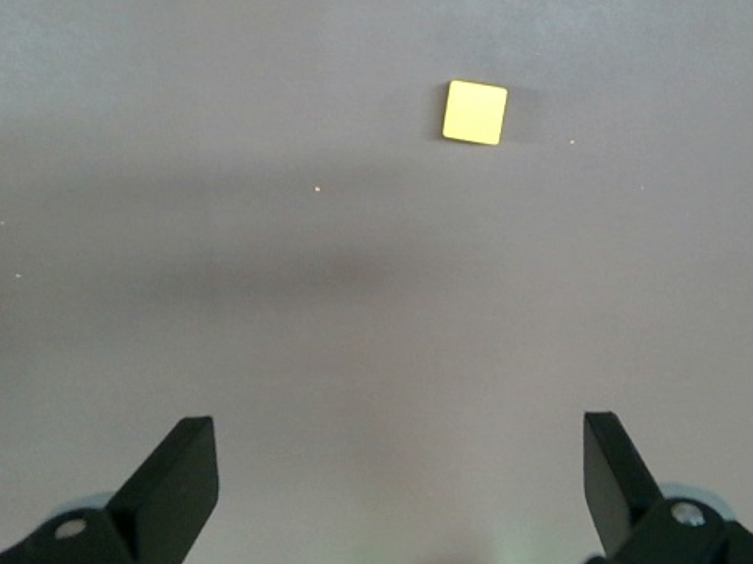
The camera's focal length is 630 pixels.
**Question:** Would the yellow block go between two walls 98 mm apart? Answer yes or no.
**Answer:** yes

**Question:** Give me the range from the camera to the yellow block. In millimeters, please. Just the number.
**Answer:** 551

